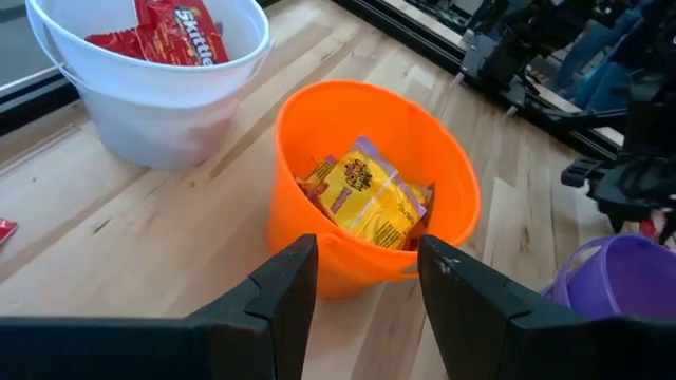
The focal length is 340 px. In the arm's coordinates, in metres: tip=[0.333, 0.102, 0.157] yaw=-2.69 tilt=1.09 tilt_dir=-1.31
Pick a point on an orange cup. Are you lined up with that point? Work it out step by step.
Orange cup: at (341, 110)
Spot straight below the gripper: (273, 375)
Error right in the picture ≈ 0.013 m
Error up in the picture ≈ 0.168 m
Picture right, in the arm's axes = (cos(yaw), sin(yaw)) = (cos(-2.69), sin(-2.69)) = (-0.900, -0.436)
Picture up, in the arm's axes = (-sin(yaw), cos(yaw)) = (0.436, -0.900)
Move = error right * picture right + error up * picture up = 0.013 * (-0.900, -0.436) + 0.168 * (0.436, -0.900) = (0.062, -0.157) m
Target = tip + move = (0.333, 0.102) + (0.062, -0.157) = (0.395, -0.055) m
Length of the move = sqrt(0.062^2 + (-0.157)^2) = 0.169 m
Lined up (within 0.02 m)? 0.169 >= 0.02, so no
